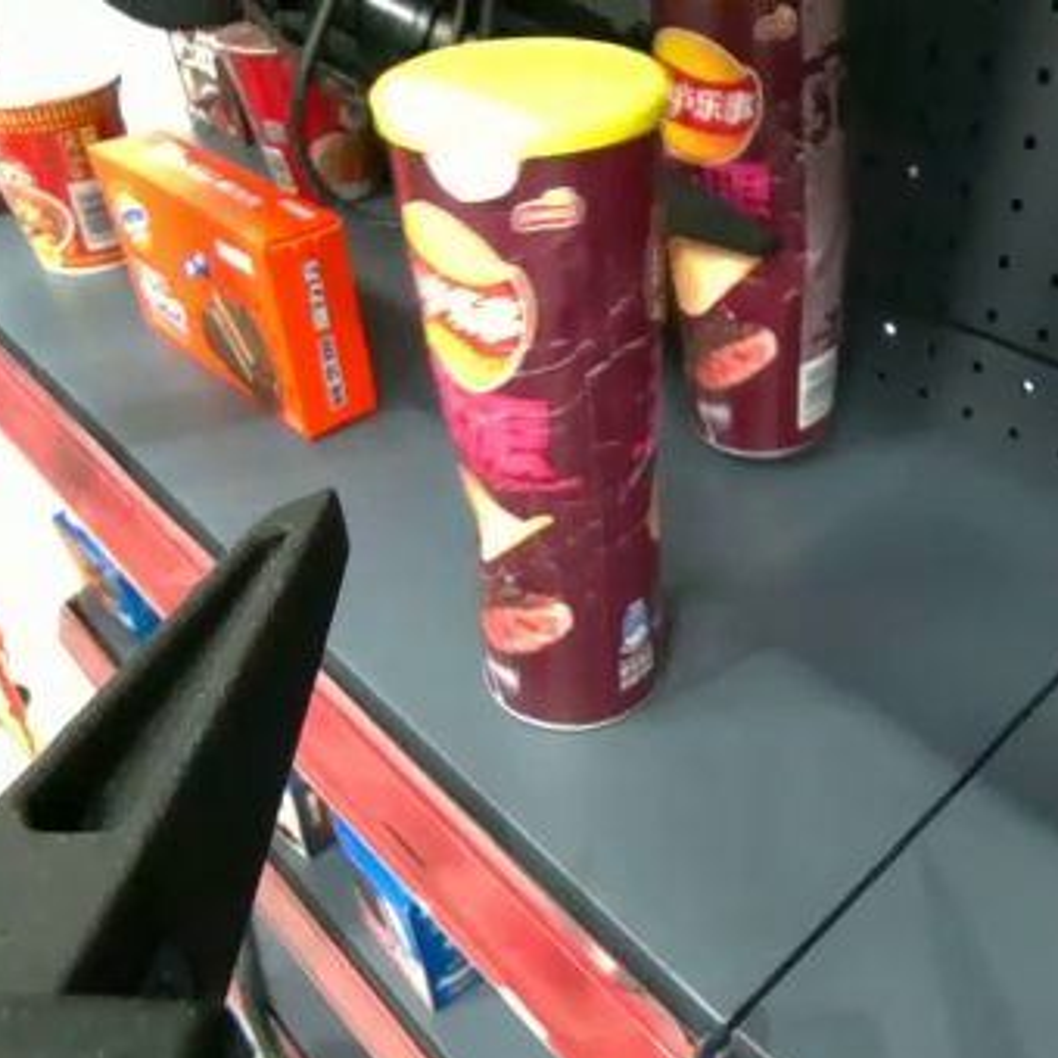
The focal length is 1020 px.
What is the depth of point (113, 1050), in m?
0.06
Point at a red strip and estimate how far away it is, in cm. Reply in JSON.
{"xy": [617, 1040], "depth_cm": 30.4}
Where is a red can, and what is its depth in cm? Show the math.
Pixel: (35, 119)
Opposite edges: (28, 237), (32, 75)
Size in pixels = sqrt((32 - 28)^2 + (237 - 75)^2) = 162 px
Real size: about 9.5 cm
Depth = focal length * real size / size in pixels = 1020 * 9.5 / 162 = 59.8 cm
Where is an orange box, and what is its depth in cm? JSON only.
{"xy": [234, 250], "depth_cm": 44.9}
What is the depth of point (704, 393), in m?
0.44
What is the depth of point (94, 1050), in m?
0.06
